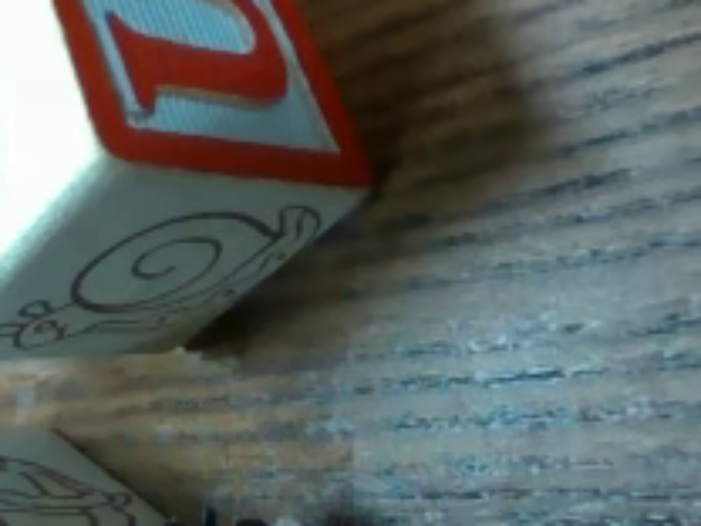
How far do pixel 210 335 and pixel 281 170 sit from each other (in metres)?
0.028

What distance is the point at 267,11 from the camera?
0.095 m

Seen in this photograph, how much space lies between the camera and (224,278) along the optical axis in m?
0.096

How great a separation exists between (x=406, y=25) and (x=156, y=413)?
47 mm

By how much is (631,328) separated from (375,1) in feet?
0.117

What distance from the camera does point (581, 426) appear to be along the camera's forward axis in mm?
81

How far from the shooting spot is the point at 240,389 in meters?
0.104

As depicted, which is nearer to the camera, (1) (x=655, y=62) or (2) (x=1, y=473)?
(1) (x=655, y=62)

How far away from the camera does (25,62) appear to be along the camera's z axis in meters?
0.077

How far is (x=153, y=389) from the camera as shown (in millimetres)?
112

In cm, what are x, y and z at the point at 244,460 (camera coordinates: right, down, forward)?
(-1.0, 1.8, 10.3)

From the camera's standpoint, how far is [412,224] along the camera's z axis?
0.091 m

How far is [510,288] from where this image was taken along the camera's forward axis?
0.279 ft

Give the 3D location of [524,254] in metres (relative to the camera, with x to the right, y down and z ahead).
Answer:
(0.013, -0.001, 0.084)

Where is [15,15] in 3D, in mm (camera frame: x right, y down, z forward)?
(-25, -18, 78)

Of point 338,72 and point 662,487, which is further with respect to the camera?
point 338,72

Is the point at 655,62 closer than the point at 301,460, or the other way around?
the point at 655,62

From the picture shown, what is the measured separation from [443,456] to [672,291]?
0.023 meters

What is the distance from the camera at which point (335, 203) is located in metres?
0.091

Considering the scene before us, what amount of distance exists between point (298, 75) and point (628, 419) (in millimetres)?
38

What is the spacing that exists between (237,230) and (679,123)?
0.034 metres
